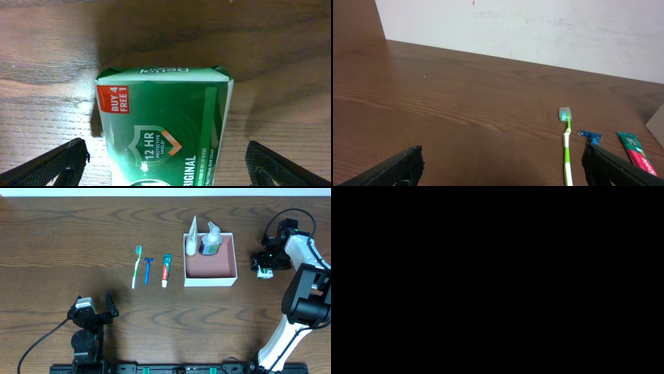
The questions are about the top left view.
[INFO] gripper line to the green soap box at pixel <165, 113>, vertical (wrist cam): up: 1.4 inches
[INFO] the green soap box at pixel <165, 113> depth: 2.7 inches
